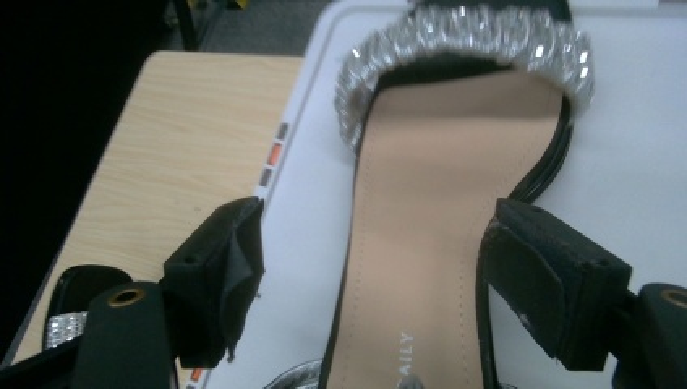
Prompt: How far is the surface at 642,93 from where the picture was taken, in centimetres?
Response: Estimated at 27.3 centimetres.

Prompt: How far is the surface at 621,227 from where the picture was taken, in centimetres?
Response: Estimated at 25.7 centimetres.

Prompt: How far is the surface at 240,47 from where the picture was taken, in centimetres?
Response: Estimated at 122.0 centimetres.

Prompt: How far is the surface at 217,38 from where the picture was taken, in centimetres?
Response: Estimated at 126.3 centimetres.

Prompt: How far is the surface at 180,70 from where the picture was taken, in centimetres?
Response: Estimated at 46.8 centimetres.

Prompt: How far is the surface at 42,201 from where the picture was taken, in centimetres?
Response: Estimated at 58.9 centimetres.

